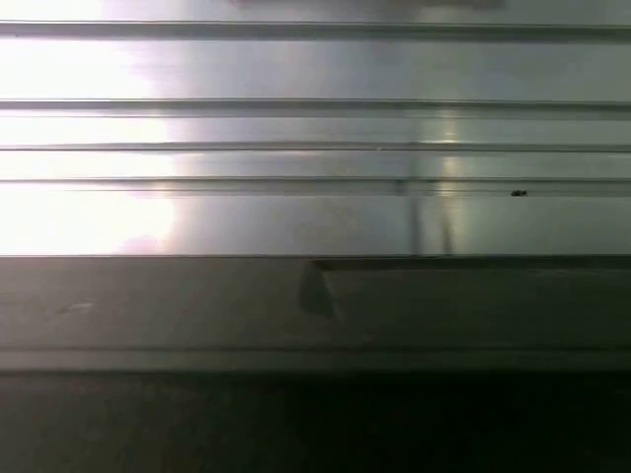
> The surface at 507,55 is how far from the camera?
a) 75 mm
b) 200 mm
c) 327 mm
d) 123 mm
b
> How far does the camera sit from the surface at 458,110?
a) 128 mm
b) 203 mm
b
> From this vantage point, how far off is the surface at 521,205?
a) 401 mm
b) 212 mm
b
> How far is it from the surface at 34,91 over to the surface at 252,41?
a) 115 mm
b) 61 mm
a
